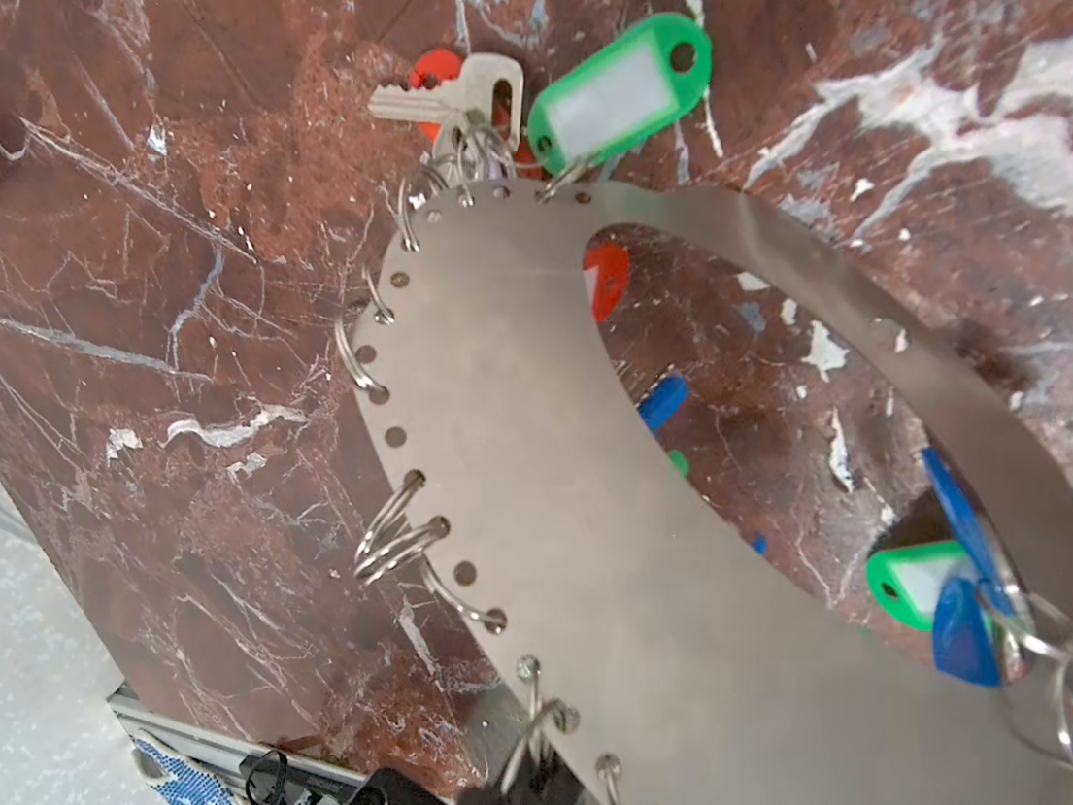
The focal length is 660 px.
**how wide the green tag seen at x=625, y=95 is in centimeters?**
2.2 cm

**How far back from the lens is the green tag seen at x=625, y=95?
1: 15.4 cm
2: 6.8 cm
3: 10.2 cm**
1

